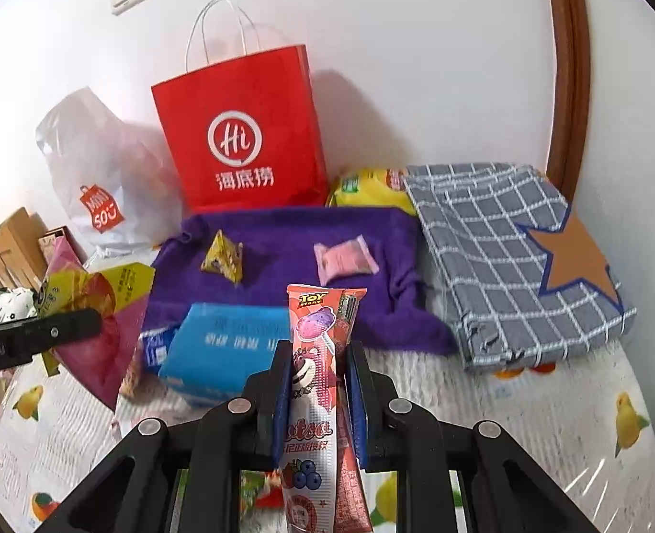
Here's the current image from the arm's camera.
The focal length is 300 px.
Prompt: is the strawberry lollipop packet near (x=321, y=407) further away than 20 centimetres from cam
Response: No.

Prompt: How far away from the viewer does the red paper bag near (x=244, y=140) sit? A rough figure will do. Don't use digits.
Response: Thirty-eight centimetres.

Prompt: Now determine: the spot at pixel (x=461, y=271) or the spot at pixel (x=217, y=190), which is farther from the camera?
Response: The spot at pixel (x=217, y=190).

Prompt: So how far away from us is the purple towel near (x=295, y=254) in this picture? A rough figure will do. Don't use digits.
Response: Forty centimetres.

